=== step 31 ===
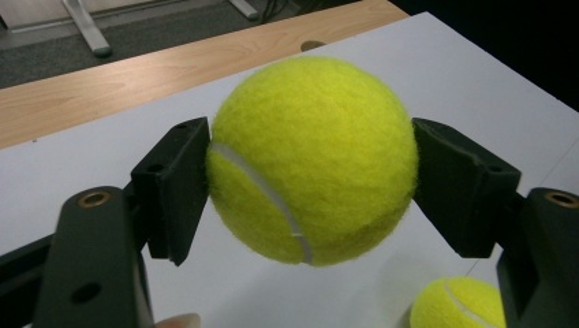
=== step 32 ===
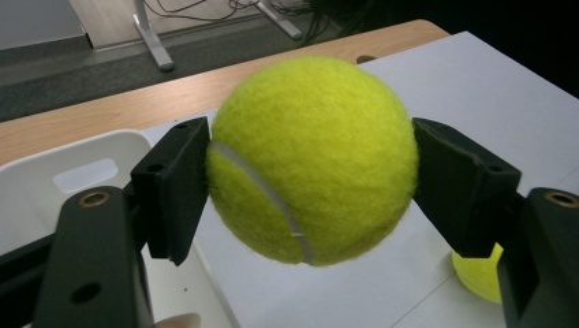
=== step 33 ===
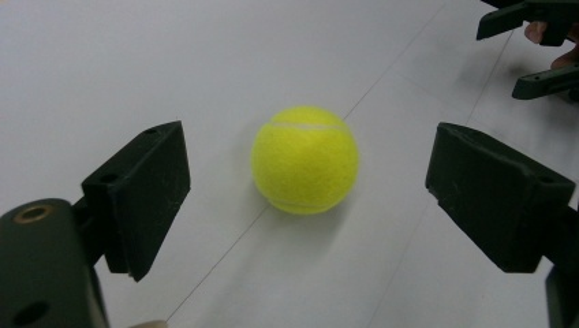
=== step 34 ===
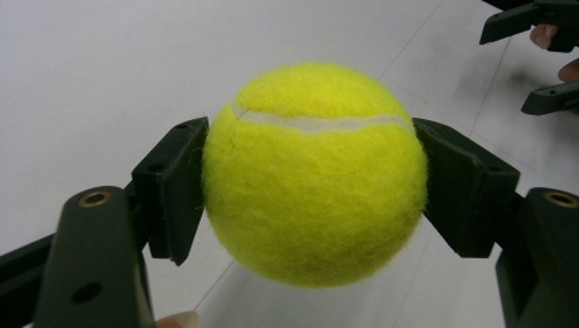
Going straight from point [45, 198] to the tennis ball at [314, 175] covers 0.17 metres.
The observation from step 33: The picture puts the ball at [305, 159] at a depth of 0.16 metres.
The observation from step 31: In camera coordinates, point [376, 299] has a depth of 0.22 metres.
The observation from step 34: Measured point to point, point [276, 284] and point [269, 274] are 0.10 metres apart.
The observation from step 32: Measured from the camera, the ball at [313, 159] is 0.06 metres away.
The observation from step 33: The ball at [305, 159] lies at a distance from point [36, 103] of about 0.20 metres.
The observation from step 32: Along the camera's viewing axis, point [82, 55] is 1.45 metres out.
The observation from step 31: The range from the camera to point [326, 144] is 0.06 metres.
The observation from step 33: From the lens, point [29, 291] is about 0.05 metres away.
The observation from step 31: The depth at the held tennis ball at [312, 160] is 0.06 metres.
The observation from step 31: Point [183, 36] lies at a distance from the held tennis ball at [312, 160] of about 1.61 metres.
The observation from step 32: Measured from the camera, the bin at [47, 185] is 0.21 metres away.
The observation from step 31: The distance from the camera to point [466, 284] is 0.18 metres.
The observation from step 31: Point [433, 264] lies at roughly 0.25 metres from the camera.
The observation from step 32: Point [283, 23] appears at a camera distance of 1.85 metres.
